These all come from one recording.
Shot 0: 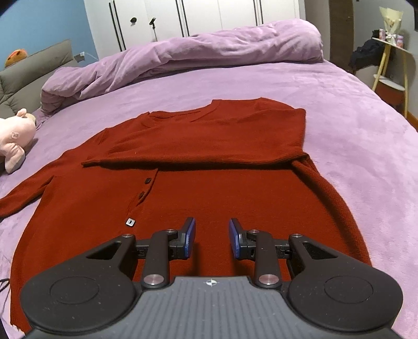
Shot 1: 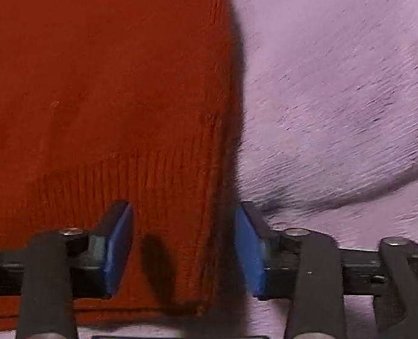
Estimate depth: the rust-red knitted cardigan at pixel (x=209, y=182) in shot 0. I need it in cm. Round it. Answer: 24
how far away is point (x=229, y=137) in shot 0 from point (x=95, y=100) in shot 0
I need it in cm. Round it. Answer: 80
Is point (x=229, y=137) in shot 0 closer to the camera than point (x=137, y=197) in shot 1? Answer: No
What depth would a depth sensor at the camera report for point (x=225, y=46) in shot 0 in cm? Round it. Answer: 66
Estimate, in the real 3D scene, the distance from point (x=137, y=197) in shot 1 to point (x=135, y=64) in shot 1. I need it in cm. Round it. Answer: 6
